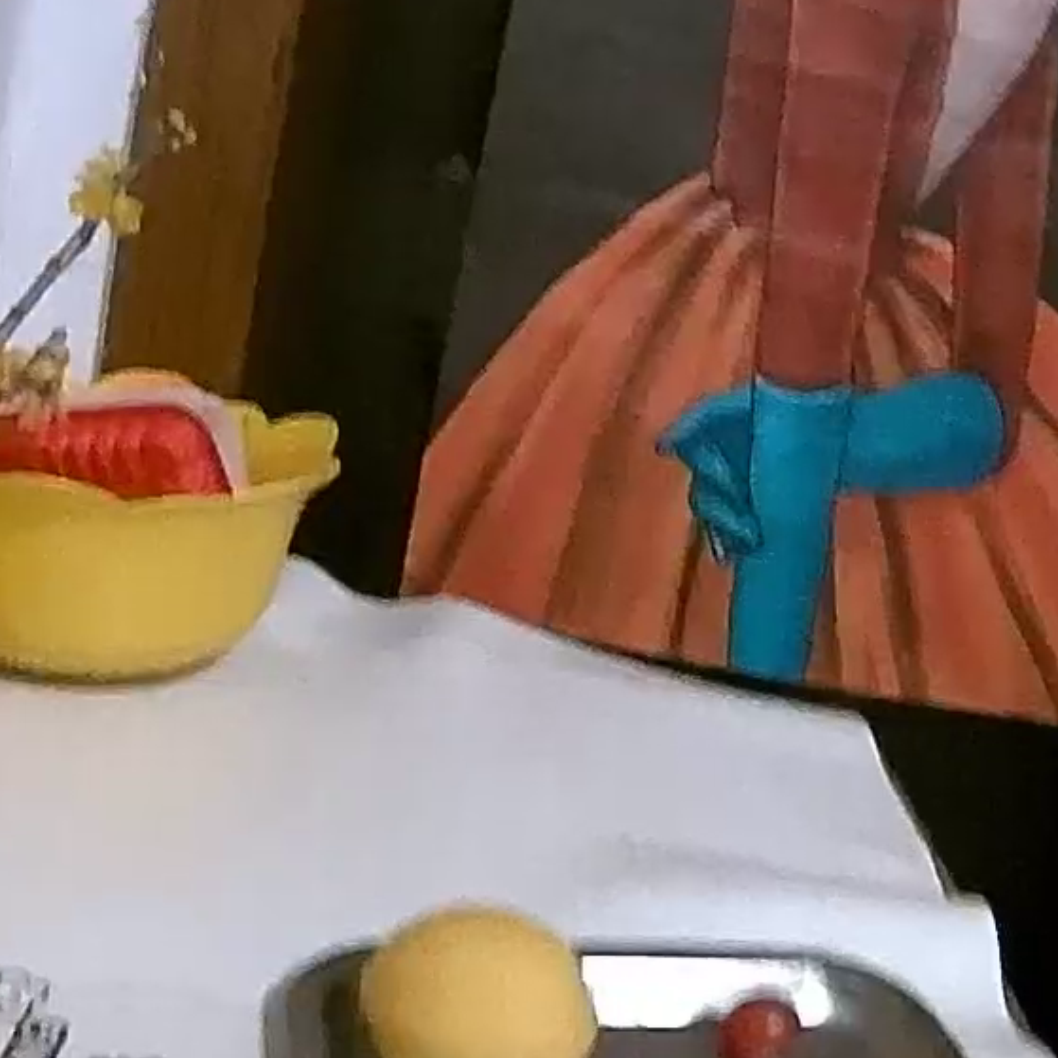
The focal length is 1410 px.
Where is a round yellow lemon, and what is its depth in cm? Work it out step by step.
Position in the image: (479, 1002)
Opposite edges: (372, 1043), (585, 989)
Apparent size = √((585 − 372)² + (1043 − 989)²) = 220 px
Real size ≈ 5.8 cm
Distance from the camera = focal length × real size ÷ apparent size = 1410 × 5.8 ÷ 220 = 37.2 cm
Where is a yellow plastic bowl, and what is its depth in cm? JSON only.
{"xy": [70, 583], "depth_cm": 53.9}
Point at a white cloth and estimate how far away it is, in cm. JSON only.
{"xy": [165, 848], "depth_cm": 48.4}
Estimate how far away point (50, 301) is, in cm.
69.8
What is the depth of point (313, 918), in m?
0.47
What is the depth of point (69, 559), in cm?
53.1
